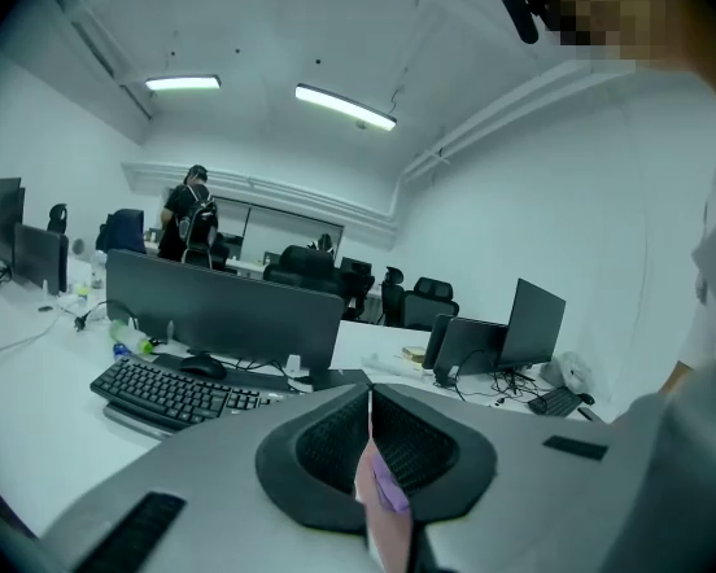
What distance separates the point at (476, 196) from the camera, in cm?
190.3 cm

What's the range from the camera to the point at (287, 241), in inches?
138.0 in

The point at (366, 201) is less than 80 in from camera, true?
no

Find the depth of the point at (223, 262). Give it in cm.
223.0 cm

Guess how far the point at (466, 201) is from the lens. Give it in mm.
2056 mm

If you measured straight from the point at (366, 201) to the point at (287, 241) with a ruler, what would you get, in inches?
64.2 in

